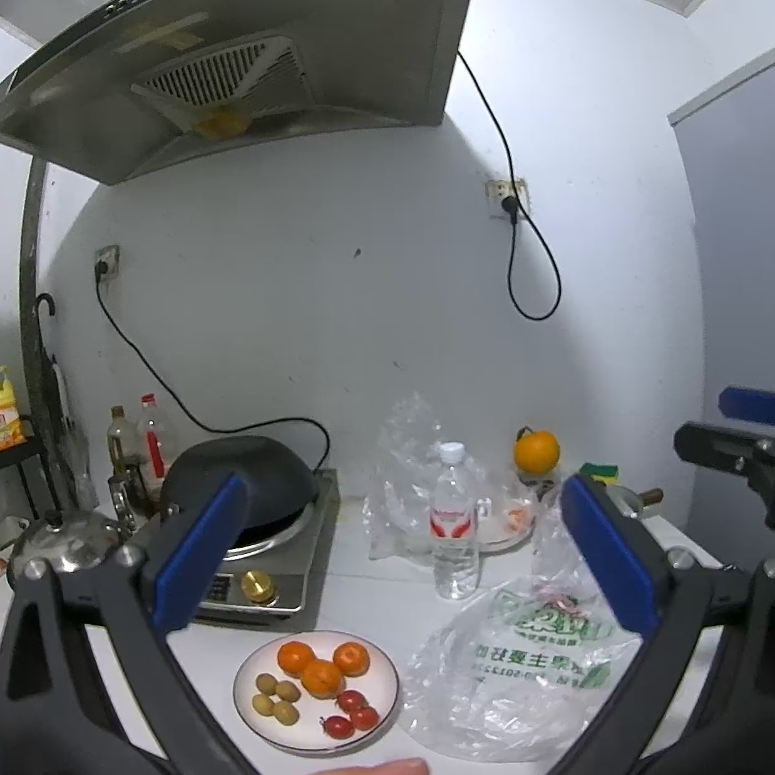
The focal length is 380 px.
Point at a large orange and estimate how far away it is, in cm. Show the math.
Location: (537, 451)
Opposite edges: (532, 475), (540, 431)
Span in the image = √((540 - 532)² + (475 - 431)²) = 45 px
Physical span ≈ 8.7 cm
Depth = focal length × physical span / span in the image = 380 × 8.7 / 45 = 73.5 cm
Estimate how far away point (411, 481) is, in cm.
53.1
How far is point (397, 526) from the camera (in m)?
0.555
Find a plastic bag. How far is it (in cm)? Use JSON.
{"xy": [509, 683], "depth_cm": 29.9}
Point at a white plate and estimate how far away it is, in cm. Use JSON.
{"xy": [380, 683], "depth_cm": 30.9}
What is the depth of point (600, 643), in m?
0.321
